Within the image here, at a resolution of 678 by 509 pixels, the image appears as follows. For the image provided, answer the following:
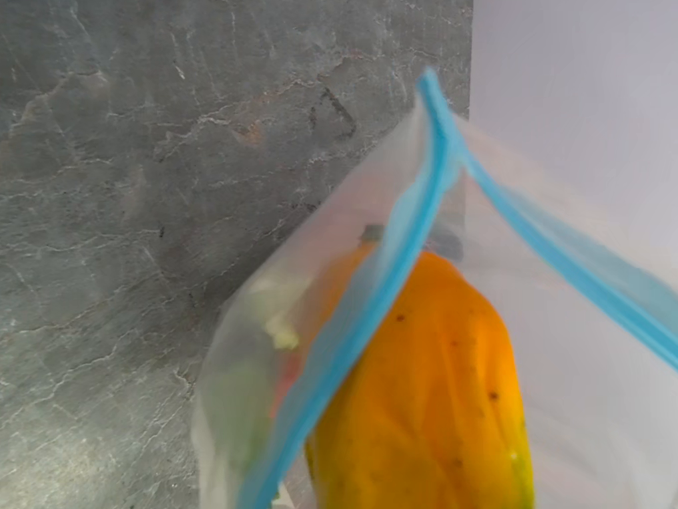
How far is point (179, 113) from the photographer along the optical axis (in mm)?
256

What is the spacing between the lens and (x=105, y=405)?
0.241 metres

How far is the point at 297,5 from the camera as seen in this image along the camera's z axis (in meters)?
0.307

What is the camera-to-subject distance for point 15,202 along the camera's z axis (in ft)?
0.686

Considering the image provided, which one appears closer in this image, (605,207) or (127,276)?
(127,276)

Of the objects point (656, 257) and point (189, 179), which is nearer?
point (189, 179)

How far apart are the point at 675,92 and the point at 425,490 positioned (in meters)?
0.528

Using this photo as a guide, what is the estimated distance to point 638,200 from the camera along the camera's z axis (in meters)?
0.460

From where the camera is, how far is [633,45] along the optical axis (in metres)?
0.440

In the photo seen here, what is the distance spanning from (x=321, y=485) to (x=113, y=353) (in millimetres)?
201

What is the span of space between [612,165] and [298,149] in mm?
366

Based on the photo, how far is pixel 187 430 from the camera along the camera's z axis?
0.277m

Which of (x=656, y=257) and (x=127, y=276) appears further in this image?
(x=656, y=257)

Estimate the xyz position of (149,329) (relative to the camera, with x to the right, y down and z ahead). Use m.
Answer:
(-0.095, 0.038, 0.254)

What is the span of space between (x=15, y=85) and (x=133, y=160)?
4.8 cm

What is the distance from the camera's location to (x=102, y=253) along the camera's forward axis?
235mm

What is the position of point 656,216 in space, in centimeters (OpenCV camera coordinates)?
(35.5, -4.1, 45.2)

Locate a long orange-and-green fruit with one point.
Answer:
(426, 431)
